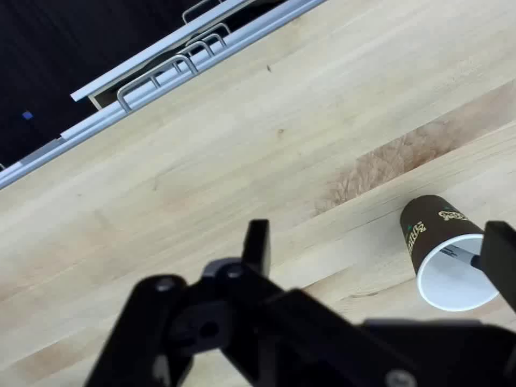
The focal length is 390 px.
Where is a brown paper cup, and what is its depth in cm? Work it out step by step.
Pixel: (430, 229)
Edge pixels: (433, 195), (462, 311)
Size in the image = sqrt((462 - 433)^2 + (311 - 195)^2) = 120 px
Actual size: about 12.7 cm
Depth = focal length * actual size / size in the image = 390 * 12.7 / 120 = 41.3 cm
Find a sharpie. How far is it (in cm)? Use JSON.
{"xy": [461, 255], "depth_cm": 39.2}
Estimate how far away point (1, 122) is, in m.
1.23
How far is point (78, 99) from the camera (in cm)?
114.5
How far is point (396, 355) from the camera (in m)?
0.07
